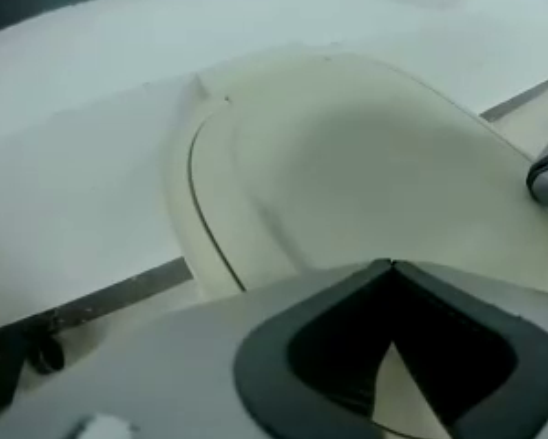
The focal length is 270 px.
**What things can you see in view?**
A large smooth rounded plastic-looking object, a pale wall with a grey strip along its base, part of a dark gripper, and some dark objects at the edges.

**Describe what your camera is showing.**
Your dark-edged gripper is close to a large, smooth, rounded object with a curved seam, which stands in front of a pale wall with a grey strip along the bottom.

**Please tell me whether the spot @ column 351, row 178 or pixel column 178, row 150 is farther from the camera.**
pixel column 178, row 150

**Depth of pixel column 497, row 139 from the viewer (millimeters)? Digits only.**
134

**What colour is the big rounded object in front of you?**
Cream or off-white.

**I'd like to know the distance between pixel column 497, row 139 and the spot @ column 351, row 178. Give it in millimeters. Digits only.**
107

